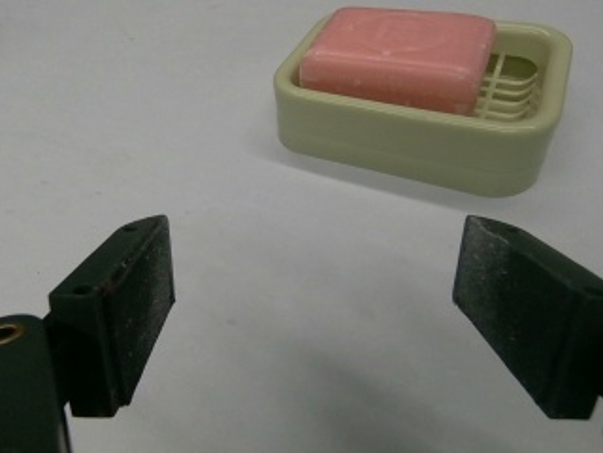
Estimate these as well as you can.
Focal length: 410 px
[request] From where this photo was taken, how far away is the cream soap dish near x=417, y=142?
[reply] 17.2 cm from the camera.
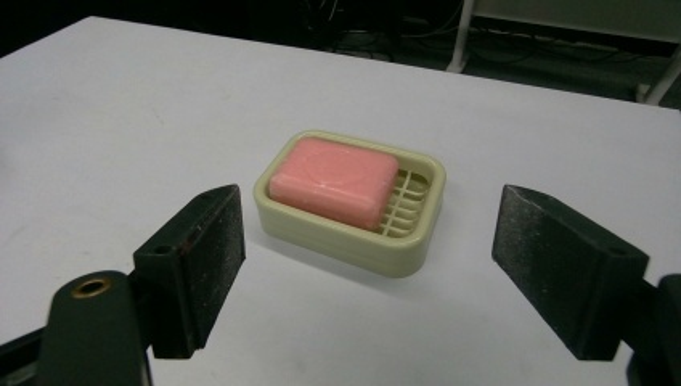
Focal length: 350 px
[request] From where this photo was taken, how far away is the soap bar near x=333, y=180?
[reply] 22.4 cm from the camera.
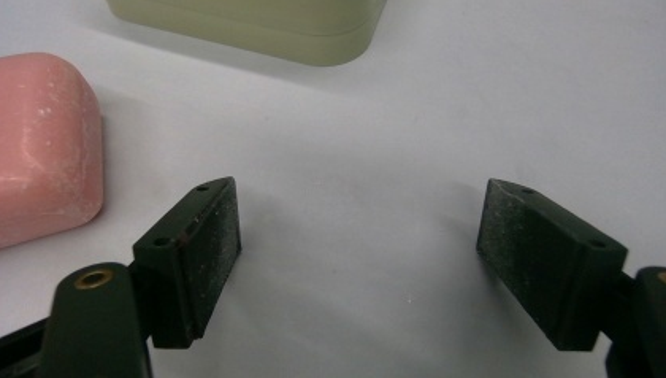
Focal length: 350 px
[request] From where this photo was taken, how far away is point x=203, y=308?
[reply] 7.0 cm from the camera.
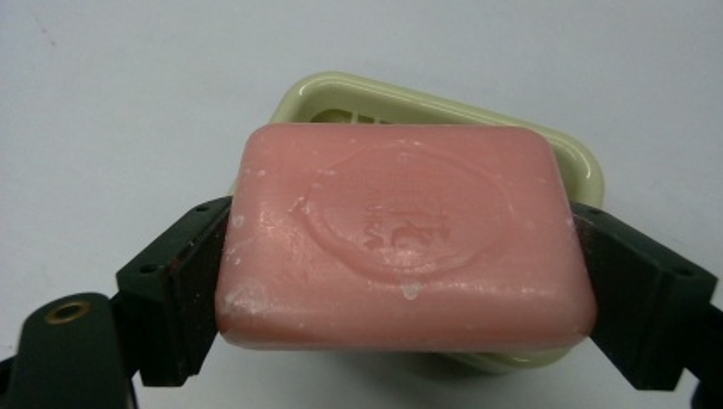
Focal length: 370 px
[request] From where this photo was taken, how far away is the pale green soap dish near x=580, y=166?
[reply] 13.0 cm from the camera.
